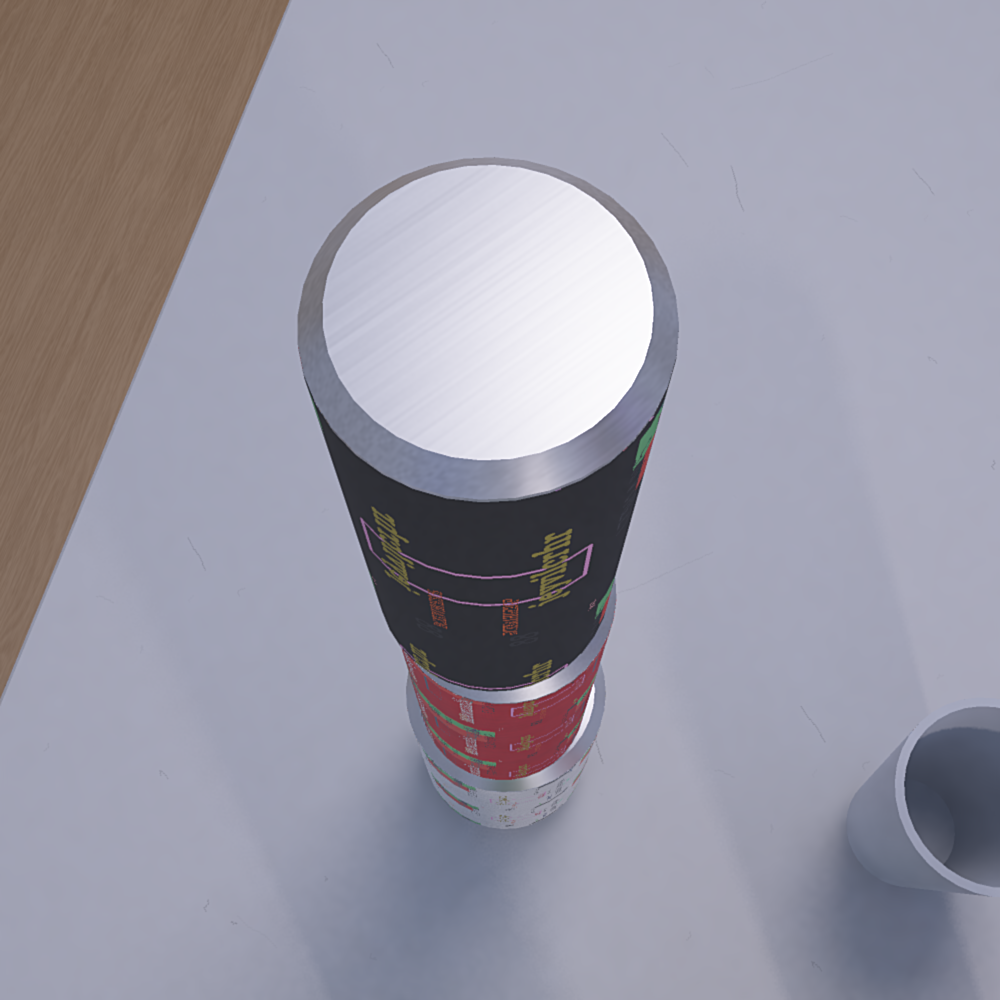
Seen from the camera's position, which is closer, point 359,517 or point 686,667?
point 359,517

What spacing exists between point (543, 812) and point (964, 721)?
158 millimetres

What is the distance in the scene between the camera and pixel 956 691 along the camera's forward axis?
0.556 m

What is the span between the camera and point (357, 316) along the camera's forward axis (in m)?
0.180

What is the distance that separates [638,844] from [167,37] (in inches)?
52.88

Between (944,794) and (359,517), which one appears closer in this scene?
(359,517)

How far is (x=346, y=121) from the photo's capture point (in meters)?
0.652

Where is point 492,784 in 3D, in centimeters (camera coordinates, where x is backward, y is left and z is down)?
(-42.5, 0.2, 9.1)

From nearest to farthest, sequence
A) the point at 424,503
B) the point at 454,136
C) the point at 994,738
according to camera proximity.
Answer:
the point at 424,503, the point at 994,738, the point at 454,136

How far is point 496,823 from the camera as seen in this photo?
51.6 centimetres

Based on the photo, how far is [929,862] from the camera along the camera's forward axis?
16.91 inches

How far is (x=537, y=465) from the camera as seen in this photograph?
0.569ft

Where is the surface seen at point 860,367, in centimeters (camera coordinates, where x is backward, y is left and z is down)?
(-60.7, -16.5, -6.1)

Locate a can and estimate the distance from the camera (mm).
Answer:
(489, 405), 175 mm

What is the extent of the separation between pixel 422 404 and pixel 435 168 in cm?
3.8

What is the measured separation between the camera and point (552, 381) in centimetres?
17.6

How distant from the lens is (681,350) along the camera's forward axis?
0.610m

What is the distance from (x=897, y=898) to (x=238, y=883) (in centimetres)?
26.3
